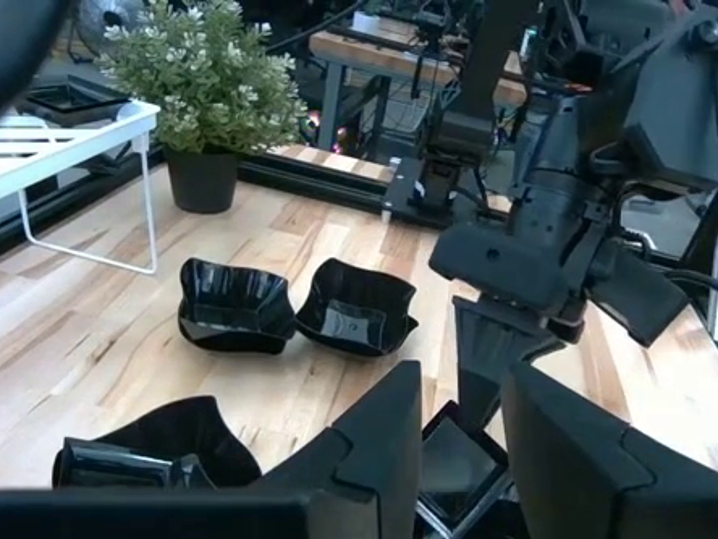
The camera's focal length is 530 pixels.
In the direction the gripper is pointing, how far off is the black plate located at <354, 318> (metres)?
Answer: About 0.327 metres.
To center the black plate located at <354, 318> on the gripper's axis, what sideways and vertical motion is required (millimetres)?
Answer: It's 66 millimetres to the left and 118 millimetres down in the gripper's frame.
